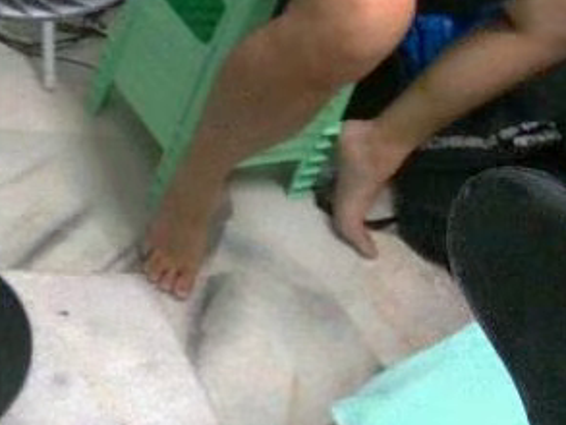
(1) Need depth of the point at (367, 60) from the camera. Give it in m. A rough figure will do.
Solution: 0.84 metres
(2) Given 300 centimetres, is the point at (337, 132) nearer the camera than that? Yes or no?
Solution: Yes
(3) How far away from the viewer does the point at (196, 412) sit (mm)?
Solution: 1028 millimetres
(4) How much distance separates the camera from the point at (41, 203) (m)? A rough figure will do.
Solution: 1.15 metres
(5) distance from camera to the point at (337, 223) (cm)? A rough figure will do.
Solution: 141 centimetres
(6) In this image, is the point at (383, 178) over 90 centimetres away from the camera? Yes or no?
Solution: Yes
